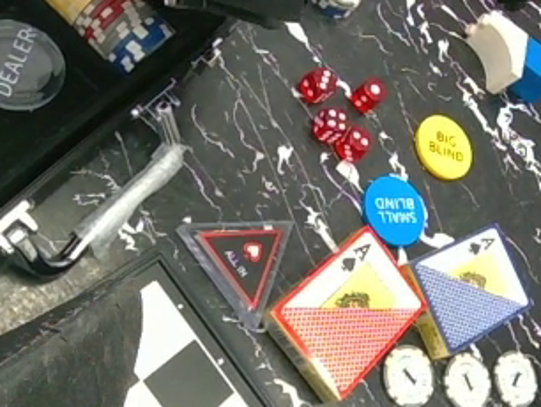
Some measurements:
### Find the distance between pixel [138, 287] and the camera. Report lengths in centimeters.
36.1 cm

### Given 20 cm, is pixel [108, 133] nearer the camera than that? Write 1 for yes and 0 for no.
0

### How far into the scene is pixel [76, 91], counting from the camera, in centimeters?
39.1 cm

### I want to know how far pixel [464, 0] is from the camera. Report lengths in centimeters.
58.3 cm

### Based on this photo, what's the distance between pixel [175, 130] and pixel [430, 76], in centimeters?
23.2 cm

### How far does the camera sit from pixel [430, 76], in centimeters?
53.4 cm

